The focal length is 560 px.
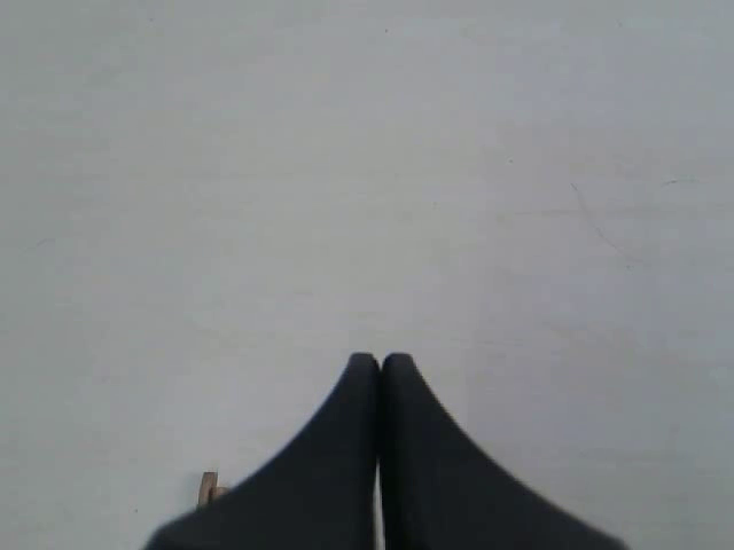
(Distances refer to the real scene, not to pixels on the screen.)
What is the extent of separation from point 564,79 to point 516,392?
18.0 centimetres

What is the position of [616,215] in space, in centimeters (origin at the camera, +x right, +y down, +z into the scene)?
(12.7, -1.9, 28.9)

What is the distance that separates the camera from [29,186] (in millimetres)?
305

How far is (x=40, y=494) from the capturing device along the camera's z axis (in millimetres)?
243

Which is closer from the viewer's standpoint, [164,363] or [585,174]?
[164,363]

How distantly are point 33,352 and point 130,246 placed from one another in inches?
2.56

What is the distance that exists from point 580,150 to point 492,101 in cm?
5.5

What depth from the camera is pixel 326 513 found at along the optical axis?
0.198 feet

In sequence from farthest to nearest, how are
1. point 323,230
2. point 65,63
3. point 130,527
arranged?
1. point 65,63
2. point 323,230
3. point 130,527

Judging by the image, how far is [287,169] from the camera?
305mm

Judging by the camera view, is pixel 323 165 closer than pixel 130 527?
No

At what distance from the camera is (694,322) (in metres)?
0.266

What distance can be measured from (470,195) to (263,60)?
0.148 metres

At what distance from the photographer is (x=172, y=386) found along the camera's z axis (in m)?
0.260

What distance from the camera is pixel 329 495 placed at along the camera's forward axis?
6.5 cm

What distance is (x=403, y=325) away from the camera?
0.269 meters

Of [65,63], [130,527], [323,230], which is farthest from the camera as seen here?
[65,63]

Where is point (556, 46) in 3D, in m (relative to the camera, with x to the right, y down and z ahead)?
(0.111, -0.120, 0.332)

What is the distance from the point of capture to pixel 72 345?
270mm

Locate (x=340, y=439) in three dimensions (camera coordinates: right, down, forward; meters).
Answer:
(-0.004, 0.027, 0.081)

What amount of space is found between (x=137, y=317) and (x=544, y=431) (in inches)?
7.70

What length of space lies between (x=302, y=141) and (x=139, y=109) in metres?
0.096
